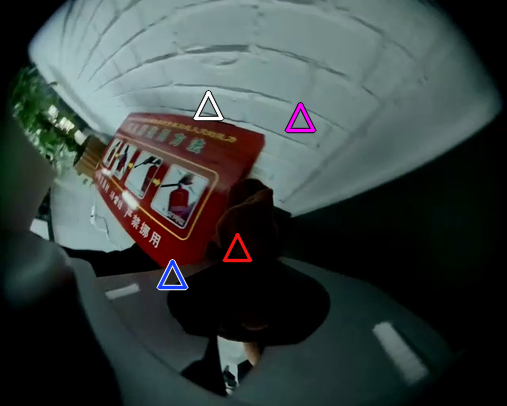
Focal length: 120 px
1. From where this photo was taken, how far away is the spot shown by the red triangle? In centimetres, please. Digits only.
8.3
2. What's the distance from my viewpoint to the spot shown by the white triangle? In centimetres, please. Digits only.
16.7
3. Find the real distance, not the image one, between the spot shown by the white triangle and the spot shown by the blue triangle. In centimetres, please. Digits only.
23.8
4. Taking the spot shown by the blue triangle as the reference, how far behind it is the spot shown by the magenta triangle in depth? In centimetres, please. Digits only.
8.4
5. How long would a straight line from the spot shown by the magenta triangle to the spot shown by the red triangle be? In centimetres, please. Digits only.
17.5
